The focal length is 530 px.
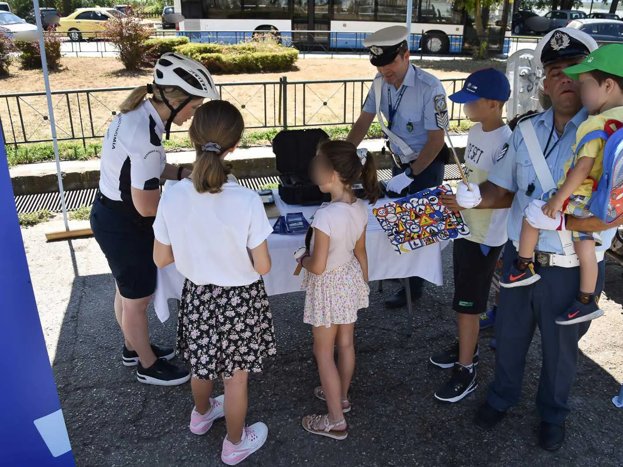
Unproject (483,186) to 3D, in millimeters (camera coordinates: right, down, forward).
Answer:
(839, -228, 2566)

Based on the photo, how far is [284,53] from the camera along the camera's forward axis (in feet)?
48.5

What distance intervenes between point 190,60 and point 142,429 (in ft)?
6.16

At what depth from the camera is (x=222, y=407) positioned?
2.81m

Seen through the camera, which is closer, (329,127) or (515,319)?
(515,319)

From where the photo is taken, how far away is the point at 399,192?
3.26 meters

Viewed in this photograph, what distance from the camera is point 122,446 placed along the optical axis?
264cm

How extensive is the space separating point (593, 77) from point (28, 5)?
4010cm

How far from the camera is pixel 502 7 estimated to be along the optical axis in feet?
60.6

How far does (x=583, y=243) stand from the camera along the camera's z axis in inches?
87.3

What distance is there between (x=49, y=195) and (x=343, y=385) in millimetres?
5020

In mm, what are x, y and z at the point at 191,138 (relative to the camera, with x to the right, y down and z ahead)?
(-466, -370, 2069)

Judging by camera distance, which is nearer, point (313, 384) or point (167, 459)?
point (167, 459)

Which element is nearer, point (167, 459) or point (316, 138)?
point (167, 459)

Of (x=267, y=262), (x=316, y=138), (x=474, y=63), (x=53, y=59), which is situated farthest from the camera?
(x=474, y=63)

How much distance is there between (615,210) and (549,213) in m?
0.24

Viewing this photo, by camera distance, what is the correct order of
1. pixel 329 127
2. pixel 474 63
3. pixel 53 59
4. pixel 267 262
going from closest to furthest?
1. pixel 267 262
2. pixel 329 127
3. pixel 53 59
4. pixel 474 63

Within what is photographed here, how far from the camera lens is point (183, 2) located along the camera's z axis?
55.4ft

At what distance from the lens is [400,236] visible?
2693mm

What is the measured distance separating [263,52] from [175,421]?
1367cm

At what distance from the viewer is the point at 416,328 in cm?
367

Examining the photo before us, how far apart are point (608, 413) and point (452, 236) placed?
1.35 m

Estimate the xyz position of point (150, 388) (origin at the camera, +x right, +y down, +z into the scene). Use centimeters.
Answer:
(-93, 89, 307)
